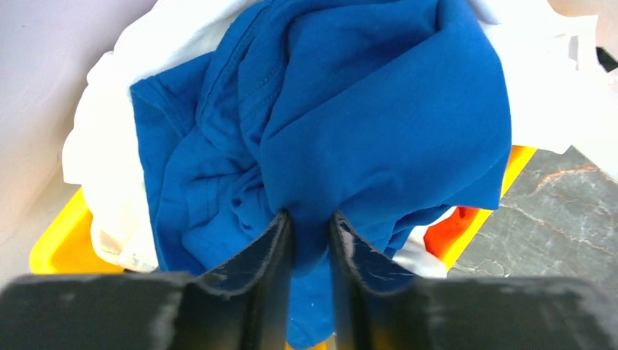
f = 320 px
In this image, the point at (567, 156) is behind the point at (58, 207) by roughly ninety-seven millimetres.
Seen from the camera, the point at (542, 103) lies at a depth of one hundred ninety-two millimetres.
By my estimate, the point at (266, 109) is one hundred fifty-four millimetres from the camera.
Of the point at (375, 138) and the point at (31, 192), the lower depth value goes to the point at (375, 138).
The camera depth at the point at (307, 226) is one hundred sixteen millimetres.
